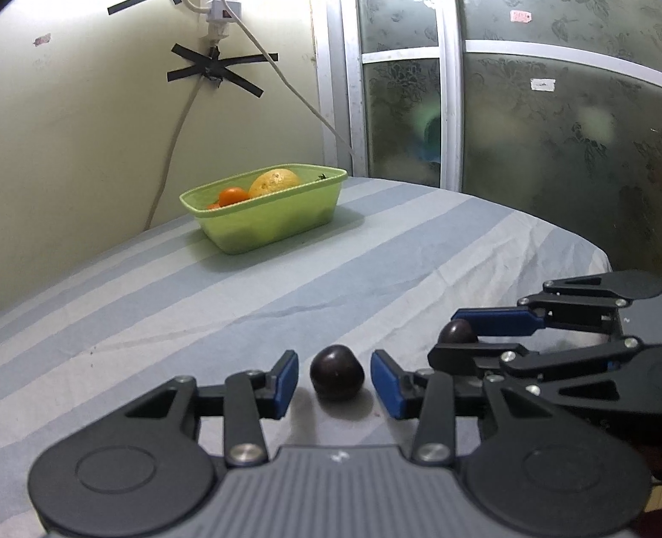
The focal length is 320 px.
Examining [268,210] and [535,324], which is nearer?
[535,324]

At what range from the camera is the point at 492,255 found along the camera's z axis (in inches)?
10.40

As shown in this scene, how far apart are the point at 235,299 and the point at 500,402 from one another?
0.20 meters

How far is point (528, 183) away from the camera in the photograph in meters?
0.41

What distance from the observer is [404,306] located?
215 mm

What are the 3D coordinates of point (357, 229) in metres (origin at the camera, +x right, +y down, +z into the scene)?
(0.027, -0.040, 0.326)

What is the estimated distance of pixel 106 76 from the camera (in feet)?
1.09

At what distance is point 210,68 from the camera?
446 mm

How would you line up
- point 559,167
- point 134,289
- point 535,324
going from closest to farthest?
point 535,324 → point 134,289 → point 559,167

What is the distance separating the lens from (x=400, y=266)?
25.8cm

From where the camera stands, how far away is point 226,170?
549 mm

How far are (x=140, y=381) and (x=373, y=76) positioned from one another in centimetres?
65.7

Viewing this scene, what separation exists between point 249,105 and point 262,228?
0.37 meters

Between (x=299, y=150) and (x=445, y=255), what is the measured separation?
0.48 metres

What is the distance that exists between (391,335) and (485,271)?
0.11 m

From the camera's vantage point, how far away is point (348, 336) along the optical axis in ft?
0.63

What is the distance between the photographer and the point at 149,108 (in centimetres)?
40.8

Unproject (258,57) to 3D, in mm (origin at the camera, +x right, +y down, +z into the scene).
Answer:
(-141, -408, 502)

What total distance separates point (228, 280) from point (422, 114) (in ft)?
1.60

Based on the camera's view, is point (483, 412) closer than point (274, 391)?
Yes

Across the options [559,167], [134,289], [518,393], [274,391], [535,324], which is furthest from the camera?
[559,167]

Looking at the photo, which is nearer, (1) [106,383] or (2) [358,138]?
(1) [106,383]

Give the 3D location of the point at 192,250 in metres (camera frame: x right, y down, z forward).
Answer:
(-0.156, -0.022, 0.335)
